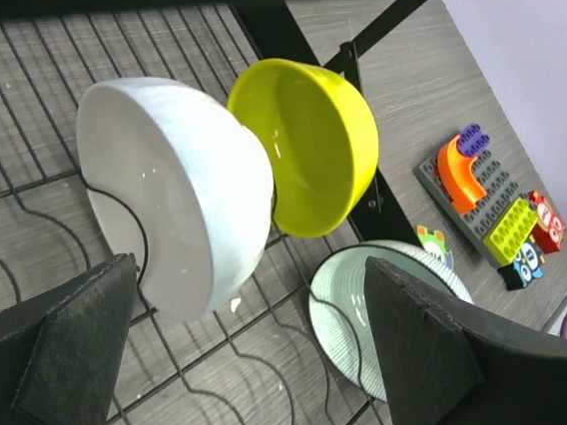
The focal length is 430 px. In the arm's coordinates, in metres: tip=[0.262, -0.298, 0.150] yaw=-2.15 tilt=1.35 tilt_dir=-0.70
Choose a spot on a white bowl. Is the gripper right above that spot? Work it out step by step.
White bowl: pixel (173, 156)
Where the gripper would land: (195, 299)
Gap right in the picture ≈ -0.028 m
Gap up in the picture ≈ 0.044 m
Picture right, in the arm's axes = (cos(yaw), sin(yaw)) = (cos(-2.15), sin(-2.15)) = (-0.547, -0.837)
Picture up, in the arm's axes = (-sin(yaw), cos(yaw)) = (0.837, -0.547)
Move = gap right · picture right + gap up · picture up = -0.028 · (-0.547, -0.837) + 0.044 · (0.837, -0.547) = (0.052, -0.001) m
Goal = tip + move = (0.262, -0.298) + (0.052, -0.001) = (0.314, -0.299) m
Length of the move = √(0.052² + (-0.001)²) = 0.052 m
Lined up (within 0.02 m)? 0.052 ≥ 0.02, so no
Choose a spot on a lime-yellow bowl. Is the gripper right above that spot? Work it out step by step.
Lime-yellow bowl: pixel (295, 103)
Where the gripper would land: (195, 299)
Gap right in the picture ≈ 0.060 m
Gap up in the picture ≈ 0.135 m
Picture right, in the arm's axes = (cos(yaw), sin(yaw)) = (cos(-2.15), sin(-2.15)) = (-0.547, -0.837)
Picture up, in the arm's axes = (-sin(yaw), cos(yaw)) = (0.837, -0.547)
Move = gap right · picture right + gap up · picture up = 0.060 · (-0.547, -0.837) + 0.135 · (0.837, -0.547) = (0.080, -0.124) m
Goal = tip + move = (0.262, -0.298) + (0.080, -0.124) = (0.342, -0.422) m
Length of the move = √(0.080² + (-0.124)²) = 0.148 m
Lined up (within 0.02 m)? 0.148 ≥ 0.02, so no
